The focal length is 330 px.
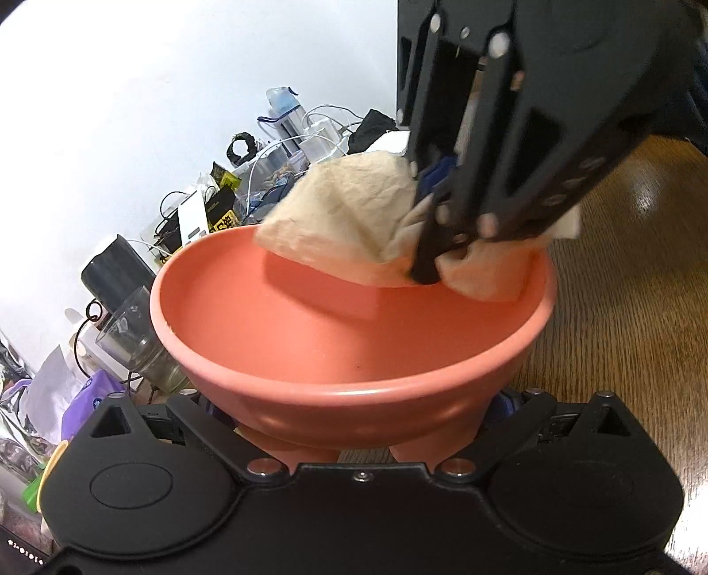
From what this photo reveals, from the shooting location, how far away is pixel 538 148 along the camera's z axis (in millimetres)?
62

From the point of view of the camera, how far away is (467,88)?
0.301ft

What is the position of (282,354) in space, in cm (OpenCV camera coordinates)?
(-3.6, 2.7, 14.1)

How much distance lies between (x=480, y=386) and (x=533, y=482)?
0.03 meters

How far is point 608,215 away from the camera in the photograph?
0.601 ft

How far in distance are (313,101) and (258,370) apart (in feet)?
3.62

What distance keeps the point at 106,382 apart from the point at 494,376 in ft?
1.55

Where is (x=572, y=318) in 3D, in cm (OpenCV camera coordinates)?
(11.1, 1.3, 15.1)

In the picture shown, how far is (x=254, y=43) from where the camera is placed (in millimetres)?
775

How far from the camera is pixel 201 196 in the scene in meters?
0.51

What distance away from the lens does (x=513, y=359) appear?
0.226 feet

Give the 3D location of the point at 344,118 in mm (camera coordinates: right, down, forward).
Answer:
(-76, -678, 1148)

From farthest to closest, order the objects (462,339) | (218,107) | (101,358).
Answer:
(218,107) > (101,358) > (462,339)

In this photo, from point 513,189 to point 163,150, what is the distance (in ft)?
2.47

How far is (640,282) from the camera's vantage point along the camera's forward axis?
13.7 centimetres

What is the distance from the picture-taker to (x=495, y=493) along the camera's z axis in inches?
1.91

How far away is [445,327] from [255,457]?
0.316 ft

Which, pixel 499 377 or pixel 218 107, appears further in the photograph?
pixel 218 107

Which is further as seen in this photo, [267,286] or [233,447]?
[267,286]

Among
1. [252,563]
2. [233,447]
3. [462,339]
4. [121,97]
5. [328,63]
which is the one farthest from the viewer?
[328,63]

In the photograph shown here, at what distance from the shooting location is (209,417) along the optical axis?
77mm

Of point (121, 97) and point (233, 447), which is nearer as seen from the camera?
point (233, 447)

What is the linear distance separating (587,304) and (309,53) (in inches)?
49.32
